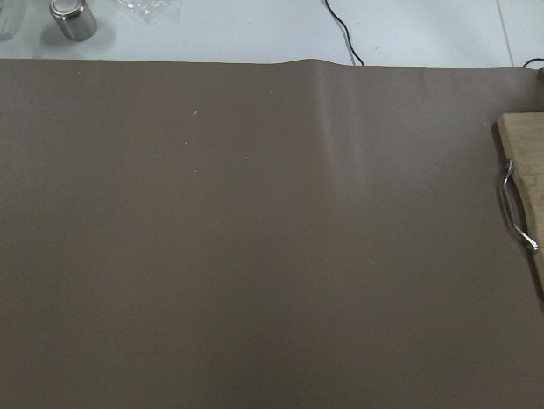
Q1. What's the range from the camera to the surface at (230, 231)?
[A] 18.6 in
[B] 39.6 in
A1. A

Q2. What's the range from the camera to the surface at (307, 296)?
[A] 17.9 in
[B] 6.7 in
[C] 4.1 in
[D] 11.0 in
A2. A

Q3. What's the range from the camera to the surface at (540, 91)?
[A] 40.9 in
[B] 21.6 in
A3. B

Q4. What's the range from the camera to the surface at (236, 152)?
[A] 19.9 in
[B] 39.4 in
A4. A

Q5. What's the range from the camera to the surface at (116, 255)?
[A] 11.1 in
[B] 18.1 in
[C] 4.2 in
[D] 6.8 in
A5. B

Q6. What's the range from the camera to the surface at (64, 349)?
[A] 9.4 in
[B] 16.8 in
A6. B

